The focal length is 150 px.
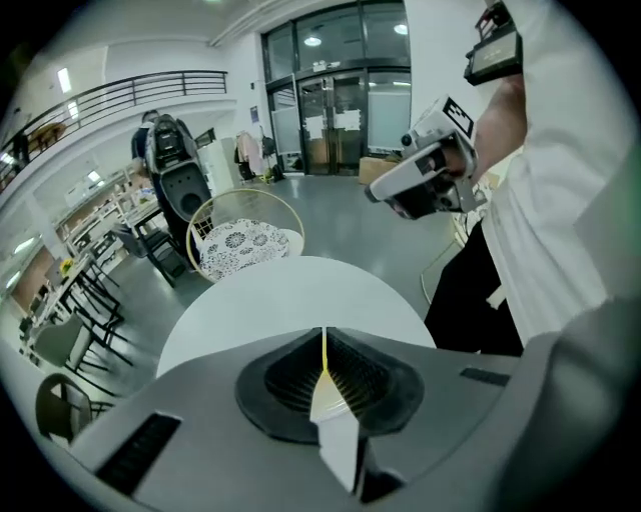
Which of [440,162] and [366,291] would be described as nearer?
[440,162]

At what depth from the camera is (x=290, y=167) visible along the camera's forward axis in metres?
3.793

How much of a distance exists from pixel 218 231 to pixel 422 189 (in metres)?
0.803

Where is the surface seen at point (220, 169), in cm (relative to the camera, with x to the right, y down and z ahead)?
(-293.3, -245.5, 353.7)

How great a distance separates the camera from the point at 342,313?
0.255m

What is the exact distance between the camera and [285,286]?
31.3cm

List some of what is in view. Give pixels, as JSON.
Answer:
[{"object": "plate", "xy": [334, 401]}, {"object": "corn cob", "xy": [324, 353]}]

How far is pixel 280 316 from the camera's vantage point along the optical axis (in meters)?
0.262

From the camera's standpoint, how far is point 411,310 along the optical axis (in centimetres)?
23.9

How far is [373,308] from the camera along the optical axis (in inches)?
10.00

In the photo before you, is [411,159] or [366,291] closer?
[411,159]

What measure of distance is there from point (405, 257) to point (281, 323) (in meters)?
1.387

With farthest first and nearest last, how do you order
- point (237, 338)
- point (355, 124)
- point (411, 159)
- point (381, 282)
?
point (355, 124)
point (381, 282)
point (237, 338)
point (411, 159)

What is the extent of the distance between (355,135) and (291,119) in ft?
5.331

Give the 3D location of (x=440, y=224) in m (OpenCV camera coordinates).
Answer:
(1.539, -0.396, 1.684)

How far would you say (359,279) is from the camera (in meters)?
0.308

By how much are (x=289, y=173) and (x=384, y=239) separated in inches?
139.61

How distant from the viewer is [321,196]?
257.7 centimetres
